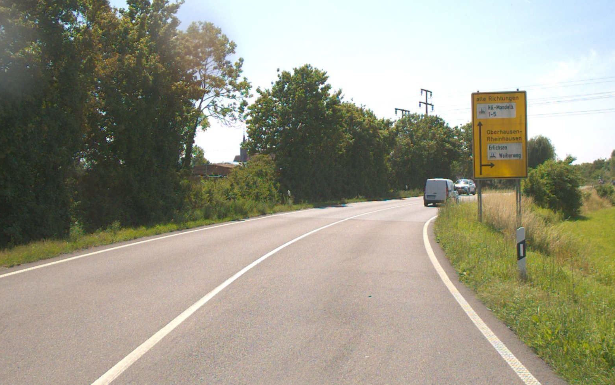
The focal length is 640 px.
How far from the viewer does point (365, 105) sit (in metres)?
54.4

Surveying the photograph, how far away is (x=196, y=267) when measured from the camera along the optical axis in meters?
11.4

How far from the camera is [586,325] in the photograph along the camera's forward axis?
6.10 meters

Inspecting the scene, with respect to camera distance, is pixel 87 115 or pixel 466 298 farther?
pixel 87 115

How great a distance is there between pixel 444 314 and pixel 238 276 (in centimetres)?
394

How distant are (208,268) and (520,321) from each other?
6.00m

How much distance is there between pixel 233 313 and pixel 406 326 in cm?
206

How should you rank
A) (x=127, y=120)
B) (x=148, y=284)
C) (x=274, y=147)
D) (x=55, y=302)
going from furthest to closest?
1. (x=274, y=147)
2. (x=127, y=120)
3. (x=148, y=284)
4. (x=55, y=302)

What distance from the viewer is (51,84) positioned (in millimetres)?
16527

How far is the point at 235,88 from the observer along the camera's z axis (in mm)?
28241

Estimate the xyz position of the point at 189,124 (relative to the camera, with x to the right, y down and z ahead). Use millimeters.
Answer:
(-4728, -2592, 25620)

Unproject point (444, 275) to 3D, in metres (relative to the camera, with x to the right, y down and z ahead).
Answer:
(2.39, 1.37, 11.09)

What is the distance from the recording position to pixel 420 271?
11.5 metres

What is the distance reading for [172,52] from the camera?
22183 mm

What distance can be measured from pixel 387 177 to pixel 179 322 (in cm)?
5666

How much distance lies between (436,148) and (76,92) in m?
58.5

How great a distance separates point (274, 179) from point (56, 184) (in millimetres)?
21590

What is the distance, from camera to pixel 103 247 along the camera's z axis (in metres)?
14.2

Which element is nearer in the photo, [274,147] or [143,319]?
[143,319]

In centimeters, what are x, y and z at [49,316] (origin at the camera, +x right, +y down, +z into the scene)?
(-290, 132, 722)

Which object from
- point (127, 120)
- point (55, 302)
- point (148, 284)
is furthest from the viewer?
point (127, 120)

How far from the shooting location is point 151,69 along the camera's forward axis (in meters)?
20.6

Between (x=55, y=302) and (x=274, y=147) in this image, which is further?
(x=274, y=147)
